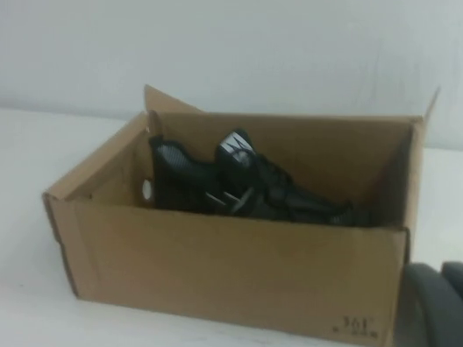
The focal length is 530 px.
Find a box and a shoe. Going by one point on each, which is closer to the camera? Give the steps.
Box: pixel (238, 265), depth ≈ 44.9 cm
Shoe: pixel (222, 182), depth ≈ 57.5 cm
Compare the depths: 44.9 < 57.5
Closer: box
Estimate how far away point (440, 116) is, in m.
0.750
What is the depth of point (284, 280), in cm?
44.2
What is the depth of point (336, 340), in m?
0.462
